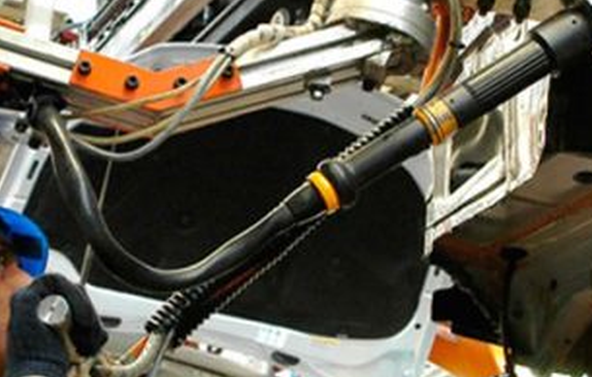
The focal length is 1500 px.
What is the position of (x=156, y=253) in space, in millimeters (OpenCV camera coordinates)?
(-435, 203, 4688)

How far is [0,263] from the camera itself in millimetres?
2475

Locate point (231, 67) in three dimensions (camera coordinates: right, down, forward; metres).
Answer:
(-0.11, -0.21, 2.67)

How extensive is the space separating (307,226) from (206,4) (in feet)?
9.96

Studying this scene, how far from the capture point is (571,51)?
243 cm

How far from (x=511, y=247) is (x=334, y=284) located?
4.96 ft

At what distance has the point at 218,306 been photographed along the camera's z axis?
2.65 meters

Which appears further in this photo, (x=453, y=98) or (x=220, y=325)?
(x=220, y=325)

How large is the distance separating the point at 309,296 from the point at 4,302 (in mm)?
2635

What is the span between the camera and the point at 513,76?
2.42m

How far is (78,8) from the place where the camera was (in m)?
5.56

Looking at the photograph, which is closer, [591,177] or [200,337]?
[591,177]

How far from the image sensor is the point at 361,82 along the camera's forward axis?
271 cm

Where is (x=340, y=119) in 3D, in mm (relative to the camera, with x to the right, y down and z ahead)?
(128, -197, 4288)

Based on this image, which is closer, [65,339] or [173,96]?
[65,339]

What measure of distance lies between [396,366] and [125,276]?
3235mm

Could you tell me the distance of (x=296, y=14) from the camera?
514cm

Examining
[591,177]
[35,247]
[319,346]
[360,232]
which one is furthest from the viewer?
[319,346]

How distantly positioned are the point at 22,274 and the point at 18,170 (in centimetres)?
225

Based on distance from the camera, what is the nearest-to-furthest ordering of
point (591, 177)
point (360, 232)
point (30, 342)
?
point (30, 342)
point (591, 177)
point (360, 232)

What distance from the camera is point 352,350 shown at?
217 inches

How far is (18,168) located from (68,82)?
2130 millimetres

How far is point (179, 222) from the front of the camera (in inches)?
183
